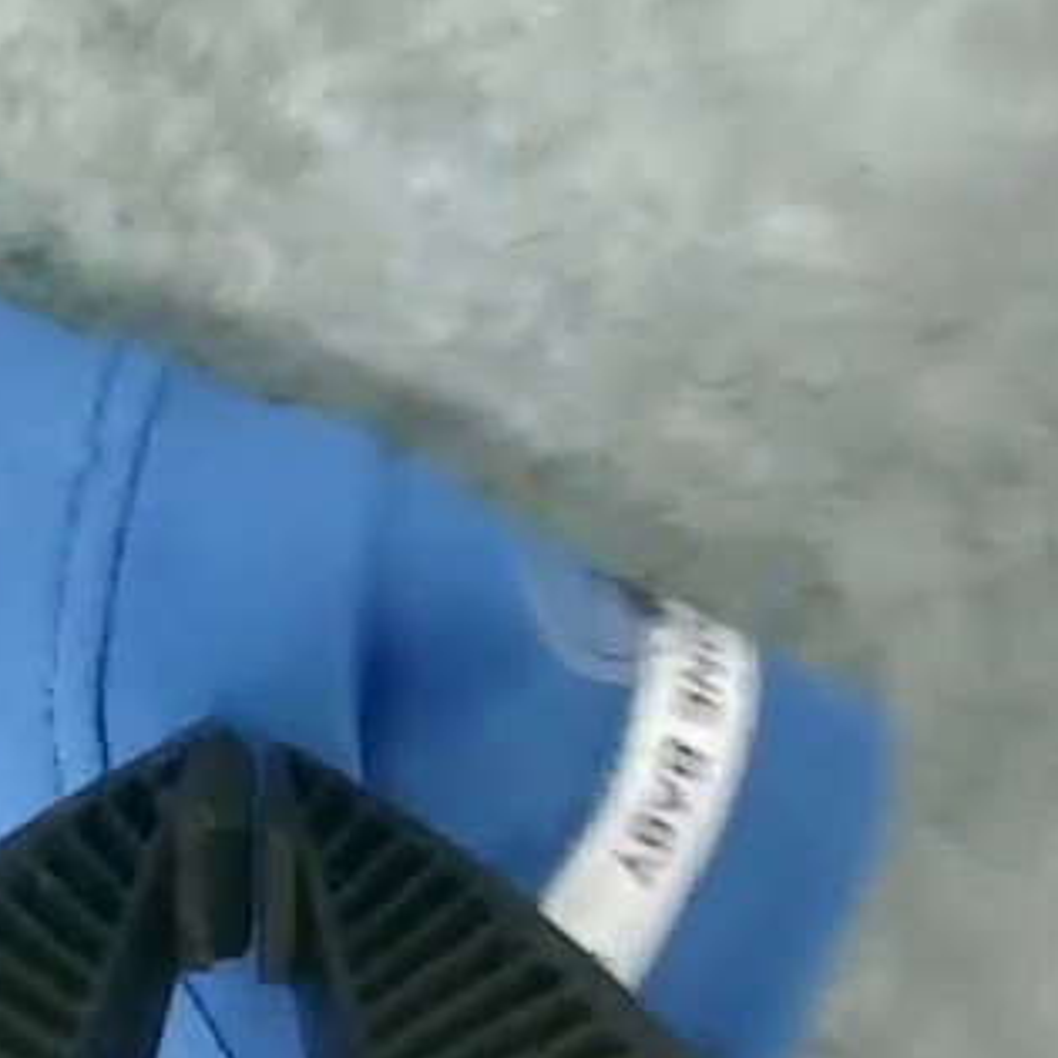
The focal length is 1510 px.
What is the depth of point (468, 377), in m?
0.14
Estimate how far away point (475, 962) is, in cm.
10.1
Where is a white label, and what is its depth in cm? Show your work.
Location: (616, 895)
Edge pixels: (613, 778), (723, 820)
Size in the image = √((723 - 613)² + (820 - 778)²) = 118 px
Real size ≈ 1.0 cm
Distance from the camera = focal length × real size / size in the image = 1510 × 1.0 / 118 = 12.8 cm
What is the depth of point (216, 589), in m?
0.13
